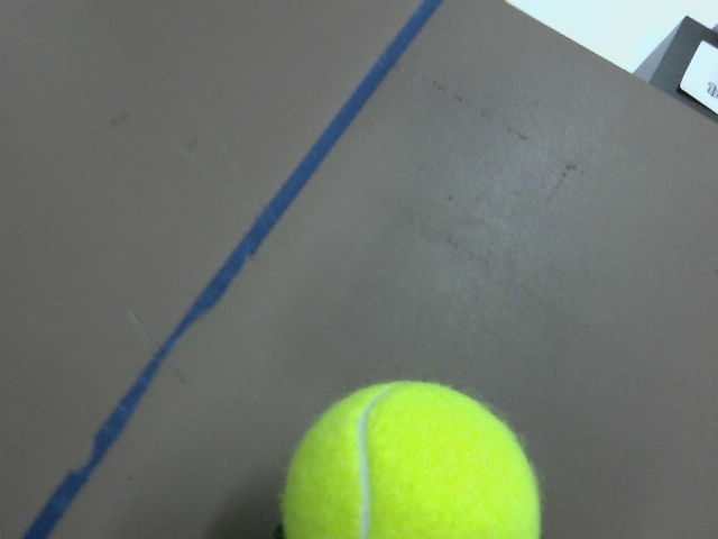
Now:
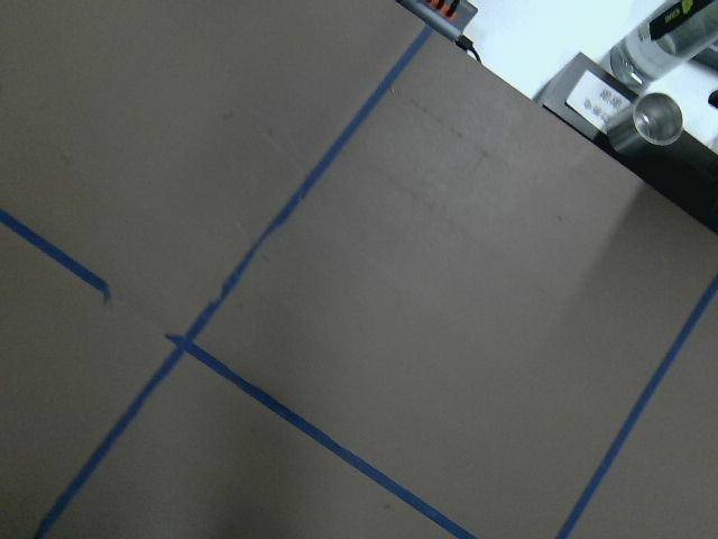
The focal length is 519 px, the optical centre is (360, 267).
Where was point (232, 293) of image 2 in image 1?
[113, 449]
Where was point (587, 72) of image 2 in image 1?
[703, 44]
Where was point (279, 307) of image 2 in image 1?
[206, 472]
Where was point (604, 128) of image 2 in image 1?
out of view
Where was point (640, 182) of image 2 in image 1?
out of view
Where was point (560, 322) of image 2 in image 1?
out of view
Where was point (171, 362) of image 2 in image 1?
out of view
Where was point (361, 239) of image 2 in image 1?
[362, 328]
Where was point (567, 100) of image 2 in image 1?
[680, 84]
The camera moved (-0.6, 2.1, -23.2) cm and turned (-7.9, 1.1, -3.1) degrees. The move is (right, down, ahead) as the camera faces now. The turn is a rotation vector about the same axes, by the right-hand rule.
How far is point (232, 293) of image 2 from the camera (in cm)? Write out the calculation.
Same point in image 1: (113, 449)
Lens distortion: small
Without the rotation = (113, 449) rotated by (7.9, -1.1, 3.1) degrees = (102, 360)
Disparity in x = 102 - 232 = -130 px
Pixels from centre = 102 - 360 = -258 px
Depth = (focal length * move right - pixels from centre * move ahead) / disparity = (519 * (-0.6) - (-258) * (-23.2)) / (-130) = (-311.4 - 5985.6) / (-130) = -6297 / (-130) = 48.4 cm
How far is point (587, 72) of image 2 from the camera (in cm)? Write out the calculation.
Same point in image 1: (703, 44)
Lens distortion: small
Without the rotation = (703, 44) rotated by (7.9, -1.1, 3.1) degrees = (726, -23)
Disparity in x = 726 - 587 = 139 px
Pixels from centre = 726 - 360 = 366 px
Depth = (focal length * move right - pixels from centre * move ahead) / disparity = (519 * (-0.6) - 366 * (-23.2)) / 139 = (-311.4 - (-8491.2)) / 139 = 8179.8 / 139 = 58.8 cm
